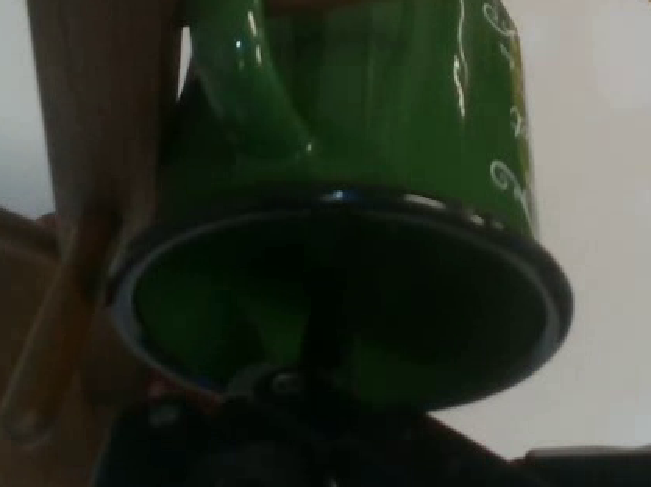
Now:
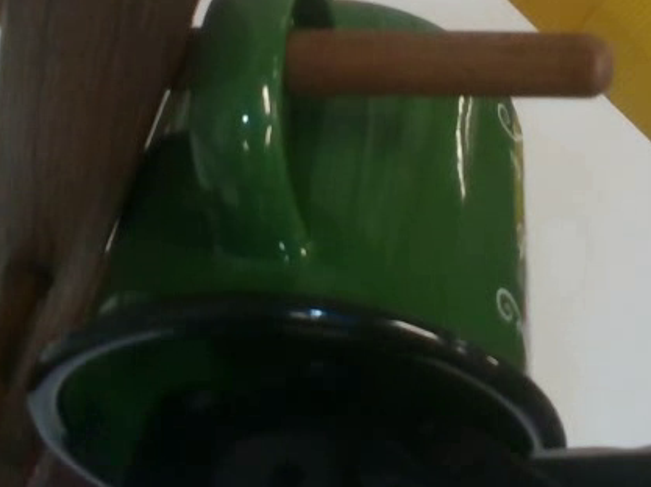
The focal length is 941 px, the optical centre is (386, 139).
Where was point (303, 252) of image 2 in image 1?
[309, 148]
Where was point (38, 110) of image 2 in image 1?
[70, 61]
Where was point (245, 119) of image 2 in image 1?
[239, 43]
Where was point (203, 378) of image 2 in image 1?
[246, 269]
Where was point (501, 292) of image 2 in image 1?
[496, 164]
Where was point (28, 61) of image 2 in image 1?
[52, 19]
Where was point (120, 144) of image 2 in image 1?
[144, 81]
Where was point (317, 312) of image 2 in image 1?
[325, 196]
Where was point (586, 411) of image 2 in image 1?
out of view
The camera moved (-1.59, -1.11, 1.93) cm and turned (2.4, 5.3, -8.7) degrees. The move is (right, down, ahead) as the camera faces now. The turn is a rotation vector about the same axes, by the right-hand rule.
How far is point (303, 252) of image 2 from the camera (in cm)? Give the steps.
Match in image 1: (309, 148)
Lens distortion: small
Without the rotation = (309, 148) rotated by (-2.4, -5.3, 8.7) degrees = (217, 169)
Shift in x = 217 - 303 = -86 px
Pixels from centre = 217 - 386 = -169 px
Depth = (focal length · move right - pixels from centre · move ahead) / shift = (941 · (-1.59) - (-169) · 1.93) / (-86) = (-1496.19 - (-326.17)) / (-86) = -1170.02 / (-86) = 13.6 cm
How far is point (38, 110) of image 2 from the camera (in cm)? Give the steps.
Match in image 1: (70, 61)
Lens distortion: small
Without the rotation = (70, 61) rotated by (-2.4, -5.3, 8.7) degrees = (-15, 43)
Shift in y = 43 - 110 = -67 px
Pixels from centre = 43 - 139 = -96 px
Depth = (focal length · move down - pixels from centre · move ahead) / shift = (941 · (-1.11) - (-96) · 1.93) / (-67) = (-1044.51 - (-185.28)) / (-67) = -859.23 / (-67) = 12.8 cm
